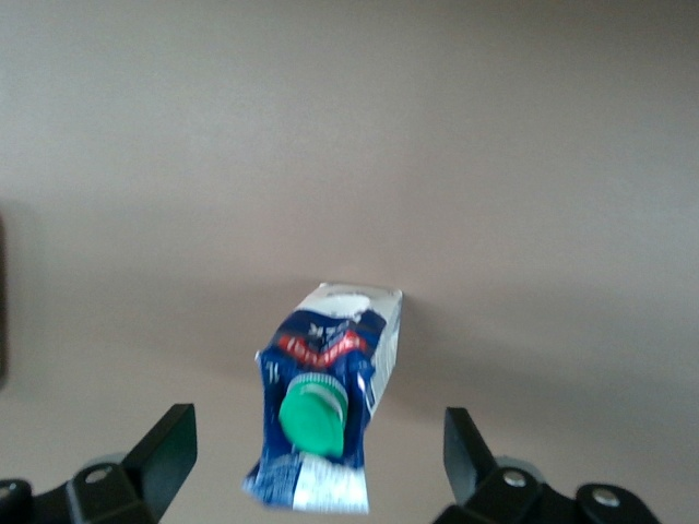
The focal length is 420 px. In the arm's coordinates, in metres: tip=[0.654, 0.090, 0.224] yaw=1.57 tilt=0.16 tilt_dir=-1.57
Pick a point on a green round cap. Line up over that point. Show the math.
Green round cap: at (314, 404)
Spot straight below the gripper: (340, 382)
Offset right in the picture ≈ -0.010 m
Offset up in the picture ≈ -0.006 m
Picture right, in the arm's axes = (cos(yaw), sin(yaw)) = (cos(1.57), sin(1.57)) = (0.001, 1.000)
Picture up, in the arm's axes = (-sin(yaw), cos(yaw)) = (-1.000, 0.001)
Move = offset right * picture right + offset up * picture up = -0.010 * (0.001, 1.000) + (-0.006) * (-1.000, 0.001) = (0.006, -0.010) m
Goal = tip + move = (0.654, 0.090) + (0.006, -0.010) = (0.660, 0.080) m
Length of the move = sqrt(0.006^2 + (-0.010)^2) = 0.012 m
Lined up before the move (within 0.02 m)? 0.012 < 0.02, so yes
